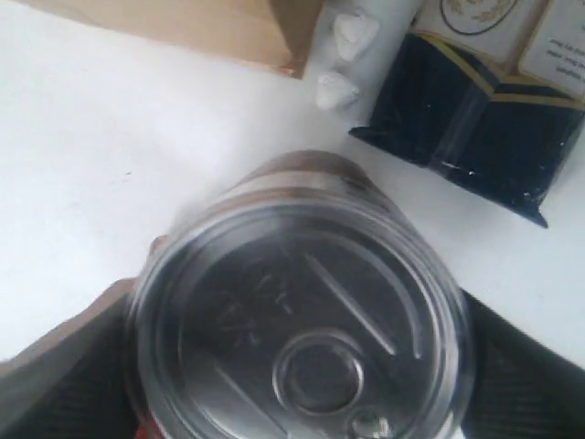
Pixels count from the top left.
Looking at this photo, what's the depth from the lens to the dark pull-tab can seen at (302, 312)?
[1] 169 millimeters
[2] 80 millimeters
[2] 80 millimeters

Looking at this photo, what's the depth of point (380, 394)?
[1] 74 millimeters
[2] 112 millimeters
[1] 74 millimeters

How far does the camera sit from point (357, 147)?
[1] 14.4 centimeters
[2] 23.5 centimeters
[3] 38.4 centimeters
[2] 23.5 centimeters

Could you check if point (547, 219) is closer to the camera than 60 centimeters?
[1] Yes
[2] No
[1] Yes

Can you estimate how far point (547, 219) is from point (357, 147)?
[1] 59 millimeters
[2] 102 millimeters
[2] 102 millimeters

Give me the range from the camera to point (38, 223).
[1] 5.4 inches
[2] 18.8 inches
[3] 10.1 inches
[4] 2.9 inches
[3] 10.1 inches

